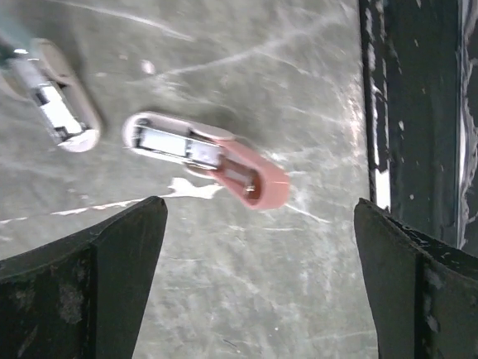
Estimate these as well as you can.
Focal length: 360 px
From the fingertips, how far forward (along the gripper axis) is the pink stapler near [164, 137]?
0.07 m along the approach axis.
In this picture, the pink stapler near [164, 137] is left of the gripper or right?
Left, as far as I can tell.
